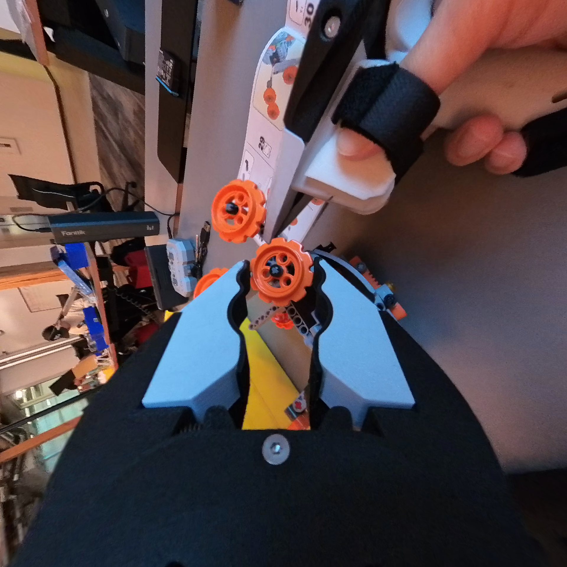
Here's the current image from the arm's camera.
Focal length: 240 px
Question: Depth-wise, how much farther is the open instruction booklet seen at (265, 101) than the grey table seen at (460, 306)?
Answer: That's about 5.9 cm.

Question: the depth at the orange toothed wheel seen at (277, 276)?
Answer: Its depth is about 13.8 cm.

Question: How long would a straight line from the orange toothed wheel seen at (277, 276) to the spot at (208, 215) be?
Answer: Around 27.7 cm.

